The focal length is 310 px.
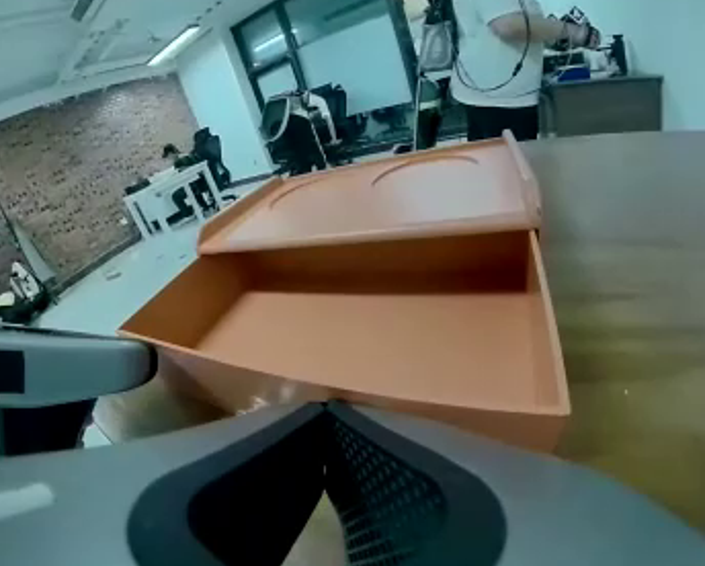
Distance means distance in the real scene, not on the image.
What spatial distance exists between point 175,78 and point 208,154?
7.763 feet

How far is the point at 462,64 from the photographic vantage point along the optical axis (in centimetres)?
104.3

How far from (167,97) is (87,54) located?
176.8cm

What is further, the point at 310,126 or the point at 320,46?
the point at 320,46

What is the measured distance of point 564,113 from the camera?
102.9cm

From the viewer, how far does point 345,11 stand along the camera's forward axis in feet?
10.38

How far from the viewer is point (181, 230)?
12.500 feet

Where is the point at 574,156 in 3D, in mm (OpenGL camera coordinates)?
(308, 166, -358)

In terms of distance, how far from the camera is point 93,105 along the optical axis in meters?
3.28

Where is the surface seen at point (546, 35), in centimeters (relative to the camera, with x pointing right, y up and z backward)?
(71.3, 86.0, -81.8)

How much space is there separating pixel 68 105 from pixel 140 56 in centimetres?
141.6

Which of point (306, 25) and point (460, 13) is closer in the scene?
point (460, 13)

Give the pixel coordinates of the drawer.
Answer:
(378, 337)

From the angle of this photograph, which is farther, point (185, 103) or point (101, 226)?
point (185, 103)

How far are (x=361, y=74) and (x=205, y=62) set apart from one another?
8.763 ft

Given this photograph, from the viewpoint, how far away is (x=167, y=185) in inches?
104.70

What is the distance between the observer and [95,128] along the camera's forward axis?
339.0cm

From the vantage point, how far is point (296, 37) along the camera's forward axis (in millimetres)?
3587

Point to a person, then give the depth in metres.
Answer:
(505,17), 0.809 metres
